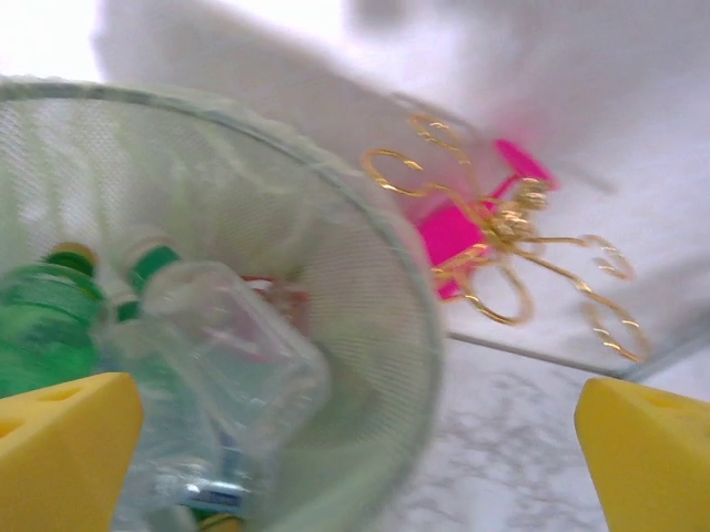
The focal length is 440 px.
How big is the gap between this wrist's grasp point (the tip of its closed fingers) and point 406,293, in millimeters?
167

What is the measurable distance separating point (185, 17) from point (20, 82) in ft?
0.539

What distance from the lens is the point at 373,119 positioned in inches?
16.18

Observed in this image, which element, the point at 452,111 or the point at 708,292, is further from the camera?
the point at 708,292

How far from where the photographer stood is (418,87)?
1.279 ft

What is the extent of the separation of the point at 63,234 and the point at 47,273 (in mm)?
65

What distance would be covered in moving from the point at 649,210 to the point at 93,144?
23.02 inches

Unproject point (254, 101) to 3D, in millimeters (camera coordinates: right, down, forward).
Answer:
(-89, -146, 389)

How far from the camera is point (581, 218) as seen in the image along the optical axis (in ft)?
1.737

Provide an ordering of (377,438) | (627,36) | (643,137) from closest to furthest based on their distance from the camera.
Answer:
1. (377,438)
2. (627,36)
3. (643,137)

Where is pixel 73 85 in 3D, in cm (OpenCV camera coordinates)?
(-15.0, -9.6, 23.1)

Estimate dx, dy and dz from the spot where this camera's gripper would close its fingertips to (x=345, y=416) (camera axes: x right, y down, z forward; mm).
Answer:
(-6, 61, 163)

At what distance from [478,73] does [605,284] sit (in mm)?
410

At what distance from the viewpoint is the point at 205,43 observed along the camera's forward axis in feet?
1.152

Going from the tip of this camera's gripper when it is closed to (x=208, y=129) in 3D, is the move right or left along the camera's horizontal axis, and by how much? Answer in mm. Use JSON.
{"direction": "left", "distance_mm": 94}

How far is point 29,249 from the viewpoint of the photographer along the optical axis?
0.265 meters

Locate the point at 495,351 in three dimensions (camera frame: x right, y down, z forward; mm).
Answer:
(232, 144, 709)

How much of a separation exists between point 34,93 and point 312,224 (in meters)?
0.168

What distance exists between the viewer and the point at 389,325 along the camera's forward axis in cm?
25.8

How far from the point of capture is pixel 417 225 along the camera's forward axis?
1.654 feet

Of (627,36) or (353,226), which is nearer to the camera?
(353,226)

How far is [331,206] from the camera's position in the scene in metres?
0.293

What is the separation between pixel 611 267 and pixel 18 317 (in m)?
0.659

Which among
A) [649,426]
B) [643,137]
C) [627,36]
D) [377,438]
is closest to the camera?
[649,426]

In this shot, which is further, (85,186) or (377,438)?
(85,186)

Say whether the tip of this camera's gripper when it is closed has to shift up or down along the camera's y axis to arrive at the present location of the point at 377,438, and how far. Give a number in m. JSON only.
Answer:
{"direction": "down", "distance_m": 0.058}

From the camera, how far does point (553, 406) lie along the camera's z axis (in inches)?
26.98
